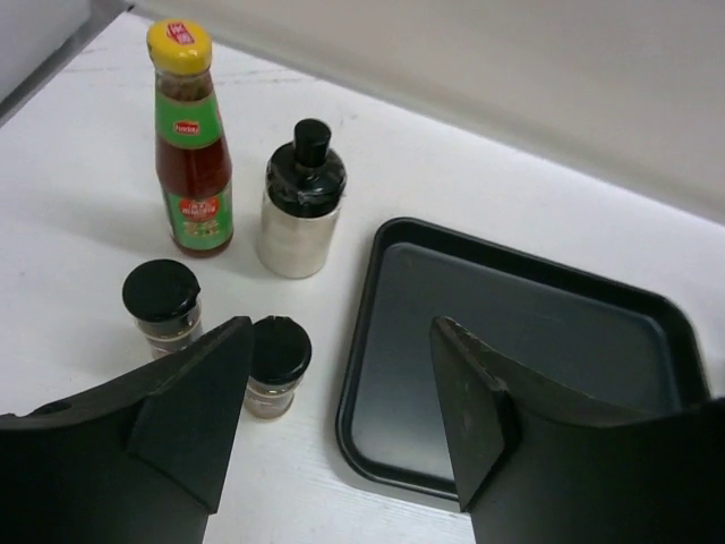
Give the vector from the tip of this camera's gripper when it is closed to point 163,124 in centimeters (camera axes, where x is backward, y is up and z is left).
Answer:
(-12.3, 11.3, 11.4)

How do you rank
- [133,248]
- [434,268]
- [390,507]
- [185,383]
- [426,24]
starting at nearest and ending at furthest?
[185,383] < [390,507] < [133,248] < [434,268] < [426,24]

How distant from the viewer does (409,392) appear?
14.41 inches

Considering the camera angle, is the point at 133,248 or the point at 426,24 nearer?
the point at 133,248

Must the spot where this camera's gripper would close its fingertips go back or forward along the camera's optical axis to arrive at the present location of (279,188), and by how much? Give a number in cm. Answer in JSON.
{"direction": "forward", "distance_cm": 15.8}

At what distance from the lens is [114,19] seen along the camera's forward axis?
0.516 meters

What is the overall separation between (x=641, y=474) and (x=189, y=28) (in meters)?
0.291

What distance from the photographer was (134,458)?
7.2 centimetres

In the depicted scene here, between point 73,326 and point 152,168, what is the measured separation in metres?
0.169

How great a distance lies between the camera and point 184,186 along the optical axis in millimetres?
305

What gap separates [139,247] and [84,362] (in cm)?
10.5

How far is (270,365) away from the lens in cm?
24.5

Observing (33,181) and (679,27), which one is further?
(679,27)

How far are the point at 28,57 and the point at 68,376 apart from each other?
0.373m

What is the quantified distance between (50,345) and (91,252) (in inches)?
3.28

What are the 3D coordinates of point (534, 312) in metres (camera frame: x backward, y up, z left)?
(-0.437, -0.034, -0.179)

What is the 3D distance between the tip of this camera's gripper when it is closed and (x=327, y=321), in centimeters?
23.5

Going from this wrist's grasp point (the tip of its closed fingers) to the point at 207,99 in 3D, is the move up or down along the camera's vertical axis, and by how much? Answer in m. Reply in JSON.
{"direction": "up", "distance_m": 0.126}

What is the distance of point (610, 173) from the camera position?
0.591m

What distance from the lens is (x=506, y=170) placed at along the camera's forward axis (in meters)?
0.536

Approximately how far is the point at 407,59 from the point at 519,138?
7.14 inches

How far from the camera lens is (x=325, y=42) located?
0.542 m

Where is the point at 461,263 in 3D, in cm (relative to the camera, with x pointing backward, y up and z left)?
(-44.6, 1.5, -10.8)

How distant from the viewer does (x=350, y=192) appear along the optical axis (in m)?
0.462

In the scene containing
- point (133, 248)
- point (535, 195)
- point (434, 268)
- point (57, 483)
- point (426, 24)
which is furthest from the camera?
point (535, 195)

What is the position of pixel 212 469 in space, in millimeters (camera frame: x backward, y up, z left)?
(-110, -48, 36)

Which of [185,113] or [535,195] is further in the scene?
[535,195]
